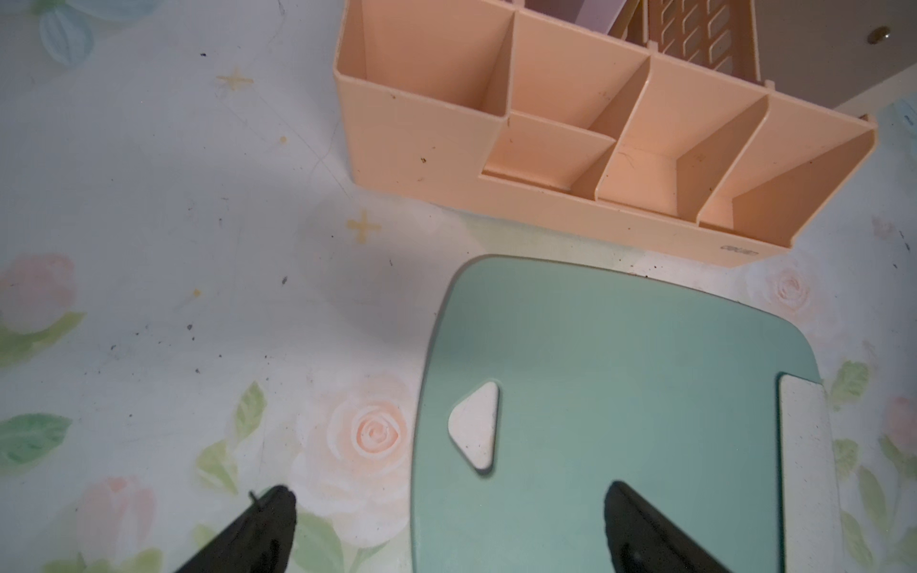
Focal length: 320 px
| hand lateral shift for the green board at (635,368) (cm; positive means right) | 14.3 |
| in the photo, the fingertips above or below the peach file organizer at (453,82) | below |
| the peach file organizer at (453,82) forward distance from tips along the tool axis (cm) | 18.5 |
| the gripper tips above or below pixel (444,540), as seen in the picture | above |
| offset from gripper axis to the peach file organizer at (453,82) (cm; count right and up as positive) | [0.1, 10.9] |
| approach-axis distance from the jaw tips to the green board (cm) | 13.6 |
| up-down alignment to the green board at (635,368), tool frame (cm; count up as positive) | -7.4 |
